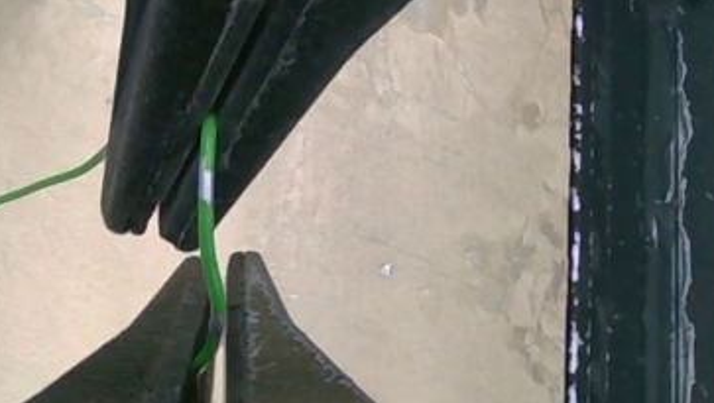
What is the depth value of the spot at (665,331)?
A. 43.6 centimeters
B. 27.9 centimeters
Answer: A
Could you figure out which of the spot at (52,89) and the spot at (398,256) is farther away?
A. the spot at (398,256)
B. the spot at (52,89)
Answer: A
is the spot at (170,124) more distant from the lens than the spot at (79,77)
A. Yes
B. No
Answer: B
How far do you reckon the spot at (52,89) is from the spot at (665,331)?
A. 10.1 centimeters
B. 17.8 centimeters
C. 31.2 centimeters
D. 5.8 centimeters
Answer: C
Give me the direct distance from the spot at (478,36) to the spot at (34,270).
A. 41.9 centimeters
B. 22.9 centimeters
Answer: B
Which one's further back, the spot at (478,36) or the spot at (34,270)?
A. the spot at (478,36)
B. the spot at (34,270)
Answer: A
